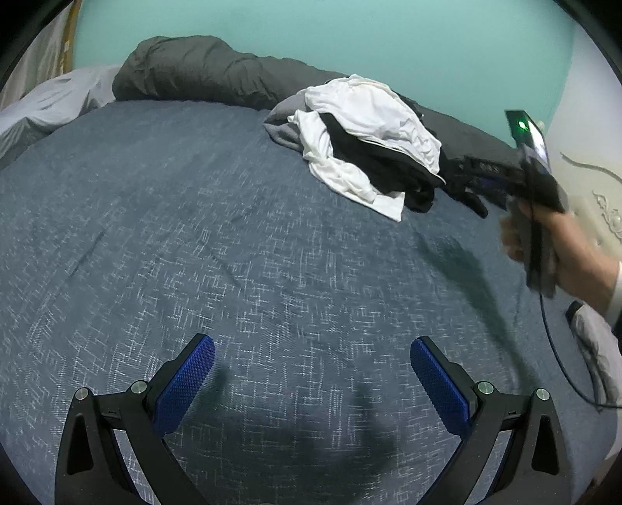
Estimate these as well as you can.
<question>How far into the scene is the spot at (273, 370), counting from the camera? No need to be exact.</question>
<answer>16 centimetres</answer>
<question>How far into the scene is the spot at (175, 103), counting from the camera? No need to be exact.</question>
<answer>52 centimetres</answer>
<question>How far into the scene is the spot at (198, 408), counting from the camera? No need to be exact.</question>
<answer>12 centimetres</answer>
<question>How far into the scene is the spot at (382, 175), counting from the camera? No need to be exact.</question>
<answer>42 centimetres</answer>
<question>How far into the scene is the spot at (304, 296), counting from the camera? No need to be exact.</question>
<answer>22 centimetres</answer>
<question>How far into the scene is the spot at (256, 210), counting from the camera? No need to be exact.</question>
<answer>28 centimetres</answer>
